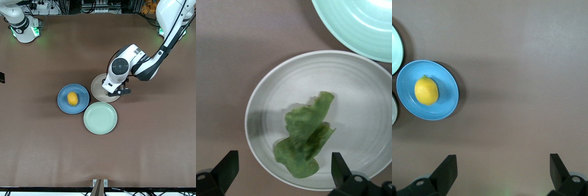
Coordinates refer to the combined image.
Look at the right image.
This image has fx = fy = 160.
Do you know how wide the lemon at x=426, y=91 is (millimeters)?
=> It's about 77mm across.
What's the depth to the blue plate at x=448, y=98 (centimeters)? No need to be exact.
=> Roughly 52cm.
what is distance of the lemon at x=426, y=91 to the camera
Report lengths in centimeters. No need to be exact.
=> 46cm from the camera.
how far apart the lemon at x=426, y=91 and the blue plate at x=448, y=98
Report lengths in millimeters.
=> The distance is about 76mm.
